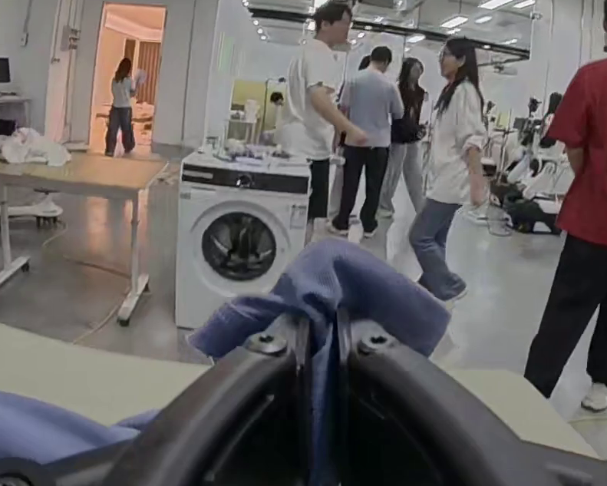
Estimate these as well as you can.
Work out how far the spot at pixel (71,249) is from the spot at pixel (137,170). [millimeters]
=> 1122 millimeters
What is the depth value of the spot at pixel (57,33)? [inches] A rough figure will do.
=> 210 inches
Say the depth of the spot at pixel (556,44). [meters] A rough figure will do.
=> 5.53 meters
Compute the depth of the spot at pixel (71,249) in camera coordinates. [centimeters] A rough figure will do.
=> 278 centimeters
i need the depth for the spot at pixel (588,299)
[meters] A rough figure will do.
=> 1.40 meters
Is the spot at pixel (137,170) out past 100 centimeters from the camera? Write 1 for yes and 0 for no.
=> 1
